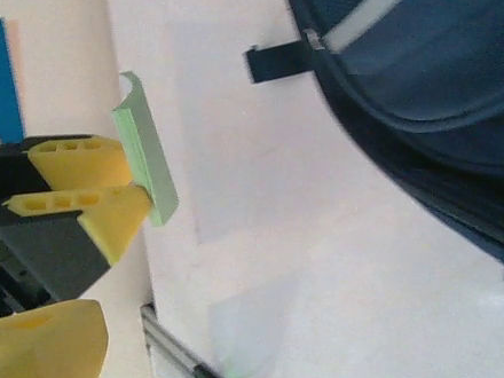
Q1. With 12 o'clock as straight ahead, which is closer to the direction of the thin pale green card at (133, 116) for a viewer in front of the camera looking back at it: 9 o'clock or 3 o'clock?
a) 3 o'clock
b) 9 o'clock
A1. a

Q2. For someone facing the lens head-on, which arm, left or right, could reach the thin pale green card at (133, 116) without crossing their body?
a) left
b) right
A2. b

